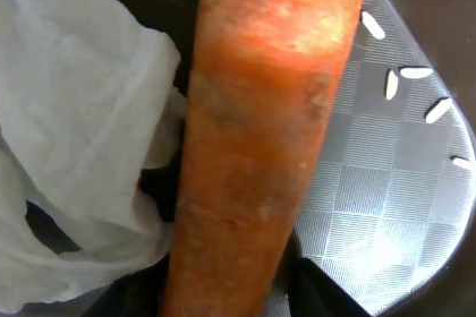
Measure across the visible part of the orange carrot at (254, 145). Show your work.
True span ≈ 2.4 cm
Edge pixels: (186, 136), (318, 155)
Span in pixels = √((318 − 186)² + (155 − 136)²) = 133 px
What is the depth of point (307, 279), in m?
0.079
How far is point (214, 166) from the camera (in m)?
0.065
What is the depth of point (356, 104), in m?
0.088
